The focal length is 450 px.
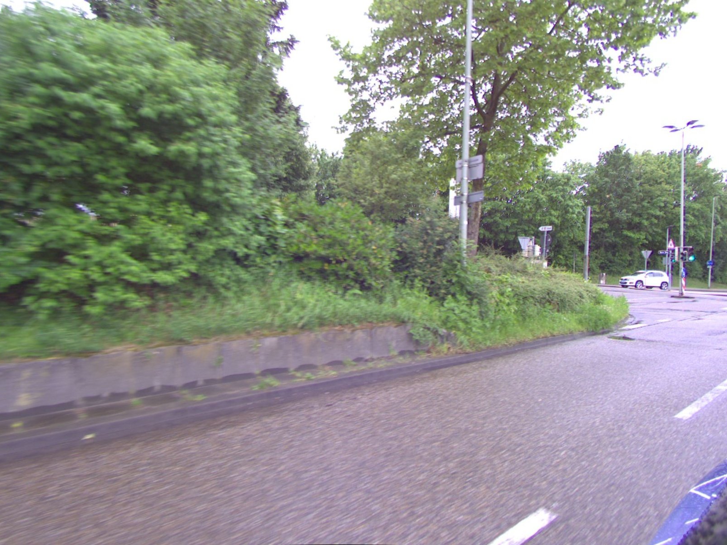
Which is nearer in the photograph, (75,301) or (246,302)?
(75,301)

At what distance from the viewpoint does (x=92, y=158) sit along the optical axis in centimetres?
445

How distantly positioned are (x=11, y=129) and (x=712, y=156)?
69319mm

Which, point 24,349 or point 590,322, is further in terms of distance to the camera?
point 590,322

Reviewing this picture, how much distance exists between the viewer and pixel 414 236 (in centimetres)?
944

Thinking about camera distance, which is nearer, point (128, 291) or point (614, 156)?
point (128, 291)

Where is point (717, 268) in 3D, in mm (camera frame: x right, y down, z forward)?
(48183, -556, 64008)

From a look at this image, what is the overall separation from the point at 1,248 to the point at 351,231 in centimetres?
527

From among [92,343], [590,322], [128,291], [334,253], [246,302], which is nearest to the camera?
[92,343]

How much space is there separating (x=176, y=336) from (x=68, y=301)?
3.84 feet

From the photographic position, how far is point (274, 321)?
6.00 m

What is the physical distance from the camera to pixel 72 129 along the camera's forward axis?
4.27m

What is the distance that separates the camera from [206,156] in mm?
5160

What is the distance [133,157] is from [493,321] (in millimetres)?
7413

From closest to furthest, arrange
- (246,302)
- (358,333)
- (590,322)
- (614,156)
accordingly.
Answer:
(246,302)
(358,333)
(590,322)
(614,156)

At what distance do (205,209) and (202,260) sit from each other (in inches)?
28.0

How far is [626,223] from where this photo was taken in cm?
5219

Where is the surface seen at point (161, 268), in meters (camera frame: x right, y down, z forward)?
(-2.53, -0.05, 5.53)

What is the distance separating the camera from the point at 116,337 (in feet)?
15.8

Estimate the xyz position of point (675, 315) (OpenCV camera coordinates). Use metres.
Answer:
(10.76, 1.42, 16.17)

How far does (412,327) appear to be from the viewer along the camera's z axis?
25.2ft

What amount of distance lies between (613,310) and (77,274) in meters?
13.9

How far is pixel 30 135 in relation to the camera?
4014 mm
